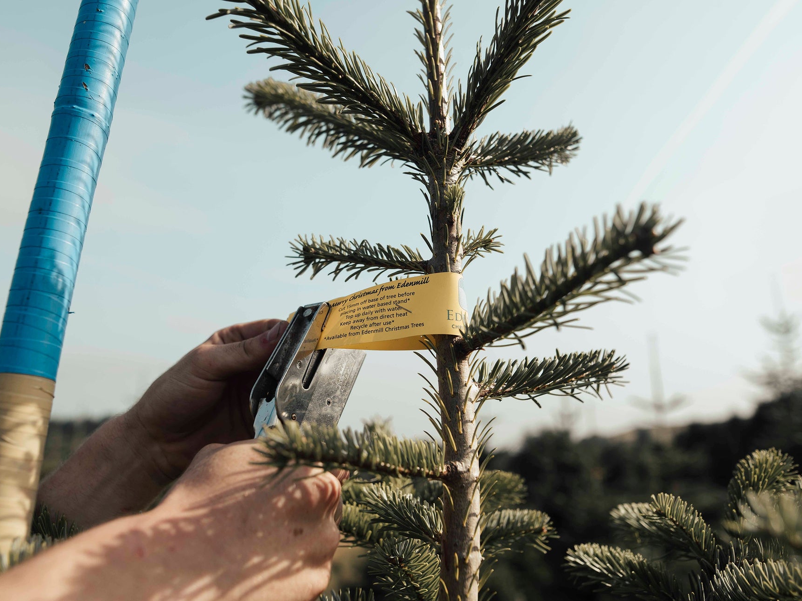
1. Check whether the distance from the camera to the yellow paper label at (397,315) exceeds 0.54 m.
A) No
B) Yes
A
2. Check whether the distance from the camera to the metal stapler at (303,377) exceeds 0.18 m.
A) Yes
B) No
A
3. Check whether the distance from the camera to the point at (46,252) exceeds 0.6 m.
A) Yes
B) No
B
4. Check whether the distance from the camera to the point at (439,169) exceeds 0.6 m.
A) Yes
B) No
B
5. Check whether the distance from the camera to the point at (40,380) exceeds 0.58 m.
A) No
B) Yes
A
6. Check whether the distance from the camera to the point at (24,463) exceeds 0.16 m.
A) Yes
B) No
A
